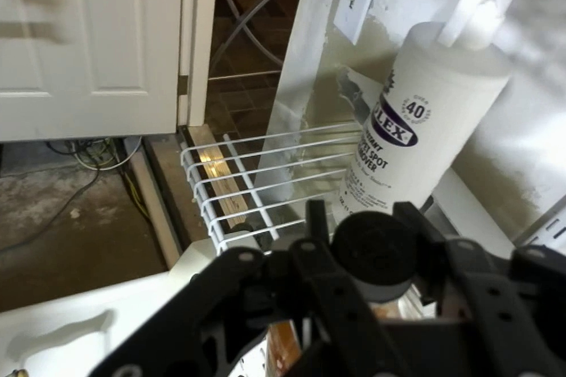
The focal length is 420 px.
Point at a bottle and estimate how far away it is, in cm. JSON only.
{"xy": [450, 73], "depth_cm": 28.1}
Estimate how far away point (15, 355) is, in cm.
55.8
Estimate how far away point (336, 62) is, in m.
0.705
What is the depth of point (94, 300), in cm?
62.4
